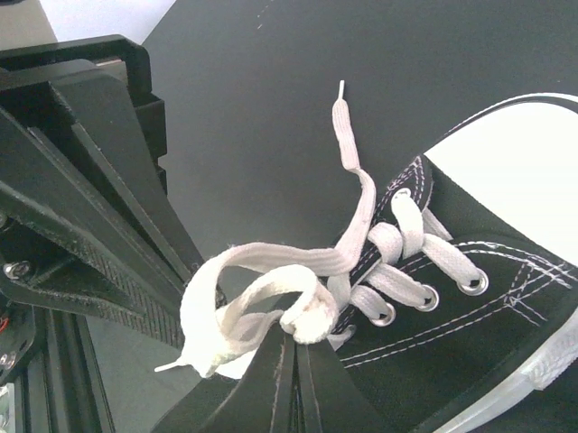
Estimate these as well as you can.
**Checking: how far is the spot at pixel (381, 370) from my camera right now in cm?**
12.8 centimeters

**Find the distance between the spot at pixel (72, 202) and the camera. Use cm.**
8.2 centimeters

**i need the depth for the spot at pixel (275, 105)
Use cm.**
27.9 centimeters

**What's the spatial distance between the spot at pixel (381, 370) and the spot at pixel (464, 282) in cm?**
4.3 centimeters

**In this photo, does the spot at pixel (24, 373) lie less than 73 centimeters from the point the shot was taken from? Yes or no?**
Yes

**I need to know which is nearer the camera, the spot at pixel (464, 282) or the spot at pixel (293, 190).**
The spot at pixel (464, 282)

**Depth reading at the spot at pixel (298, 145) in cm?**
24.5 centimeters

